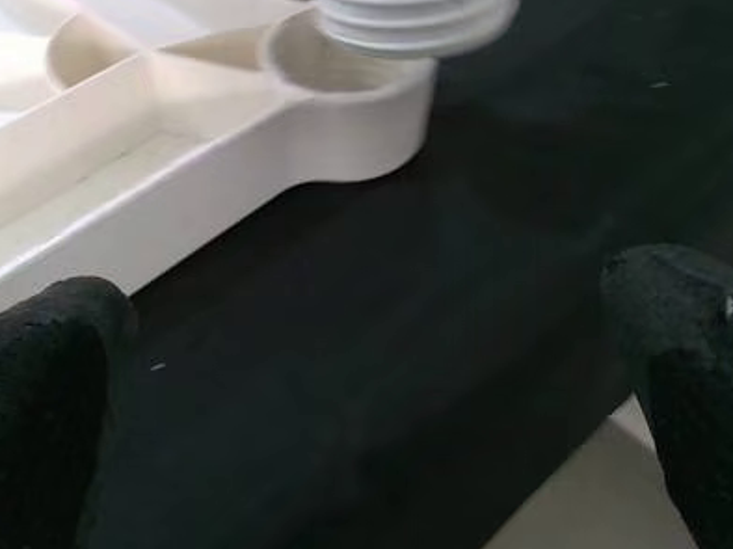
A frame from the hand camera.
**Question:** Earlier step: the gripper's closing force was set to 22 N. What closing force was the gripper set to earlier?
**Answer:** 22 N

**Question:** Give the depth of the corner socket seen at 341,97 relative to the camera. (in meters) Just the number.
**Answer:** 0.226

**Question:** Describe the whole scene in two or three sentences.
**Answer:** A white plastic part with raised ribs and a round socket at its corner lies on a dark surface, with a white ridged piece above the socket. Two dark gripper fingers come in from the left and right edges. A pale area shows at the lower right, past the edge of the dark surface.

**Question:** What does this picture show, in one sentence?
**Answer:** It shows a gripper's view of a white plastic part with a round corner socket and a white ridged piece above it, over a dark surface.

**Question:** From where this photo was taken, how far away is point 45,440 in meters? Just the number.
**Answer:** 0.072

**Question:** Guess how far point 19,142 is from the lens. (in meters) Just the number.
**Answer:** 0.226

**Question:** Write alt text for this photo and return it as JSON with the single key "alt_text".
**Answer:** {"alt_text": "White ribbed plastic part with a round corner socket and a ridged white piece above it, seen between two dark gripper fingers over a dark surface"}

